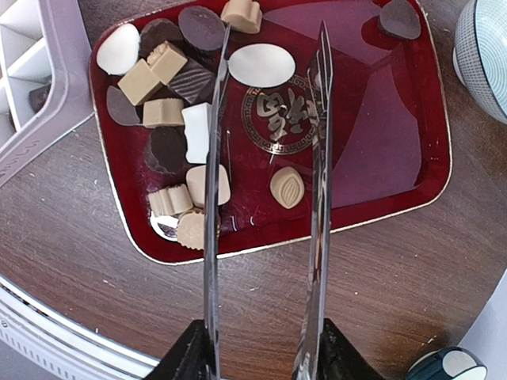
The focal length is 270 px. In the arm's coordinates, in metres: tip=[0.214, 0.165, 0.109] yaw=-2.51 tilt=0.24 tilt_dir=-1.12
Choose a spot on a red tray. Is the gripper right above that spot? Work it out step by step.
Red tray: at (391, 153)
Where the gripper would land: (255, 249)
Gap right in the image ≈ 0.103 m
Gap up in the image ≈ 0.061 m
Image right, in the arm's axes = (cos(yaw), sin(yaw)) = (cos(-2.51), sin(-2.51)) = (-0.807, -0.590)
Image up, in the arm's axes = (-sin(yaw), cos(yaw)) = (0.590, -0.807)
Move = gap right × image right + gap up × image up = 0.103 × (-0.807, -0.590) + 0.061 × (0.590, -0.807) = (-0.047, -0.110) m
New position = tip + move = (0.214, 0.165) + (-0.047, -0.110) = (0.167, 0.055) m
Length of the move = √((-0.047)² + (-0.110)²) = 0.120 m
Lined up (within 0.02 m)? 0.120 ≥ 0.02, so no
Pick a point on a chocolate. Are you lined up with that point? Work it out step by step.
Chocolate: at (203, 29)
Where the gripper would land: (255, 249)
Gap right in the image ≈ -0.029 m
Gap up in the image ≈ 0.139 m
Image right, in the arm's axes = (cos(yaw), sin(yaw)) = (cos(-2.51), sin(-2.51)) = (-0.807, -0.590)
Image up, in the arm's axes = (-sin(yaw), cos(yaw)) = (0.590, -0.807)
Move = gap right × image right + gap up × image up = -0.029 × (-0.807, -0.590) + 0.139 × (0.590, -0.807) = (0.105, -0.095) m
New position = tip + move = (0.214, 0.165) + (0.105, -0.095) = (0.319, 0.070) m
Length of the move = √(0.105² + (-0.095)²) = 0.142 m
Lined up (within 0.02 m)? 0.142 ≥ 0.02, so no
